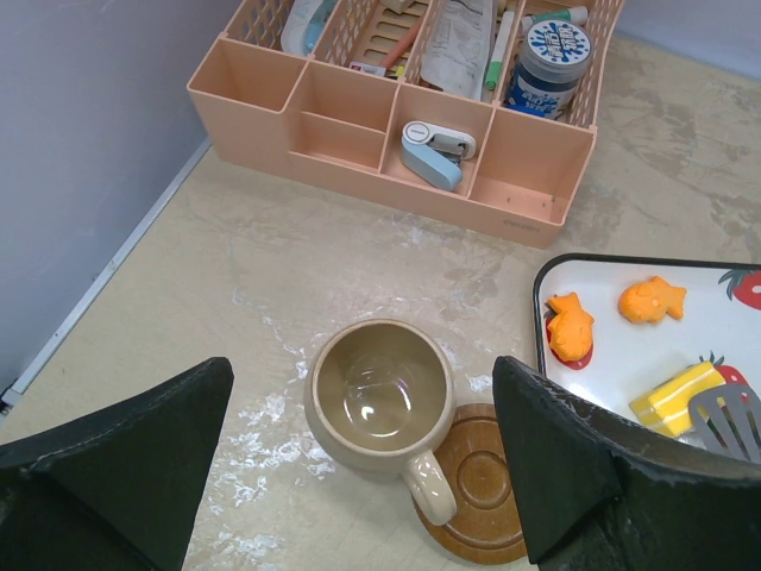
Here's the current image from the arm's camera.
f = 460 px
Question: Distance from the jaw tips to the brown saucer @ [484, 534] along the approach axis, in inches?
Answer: 0.3 in

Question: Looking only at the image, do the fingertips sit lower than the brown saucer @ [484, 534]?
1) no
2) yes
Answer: 1) no

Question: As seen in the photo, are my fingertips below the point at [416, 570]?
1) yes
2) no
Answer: 2) no

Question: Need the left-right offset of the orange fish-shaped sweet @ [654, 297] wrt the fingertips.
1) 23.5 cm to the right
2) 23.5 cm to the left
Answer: 1) 23.5 cm to the right

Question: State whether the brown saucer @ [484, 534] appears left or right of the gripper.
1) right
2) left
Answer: 1) right

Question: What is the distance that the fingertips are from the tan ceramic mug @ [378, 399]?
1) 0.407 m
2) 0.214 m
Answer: 2) 0.214 m

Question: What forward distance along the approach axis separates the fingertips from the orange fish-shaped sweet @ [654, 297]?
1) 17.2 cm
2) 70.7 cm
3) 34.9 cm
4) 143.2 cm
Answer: 1) 17.2 cm

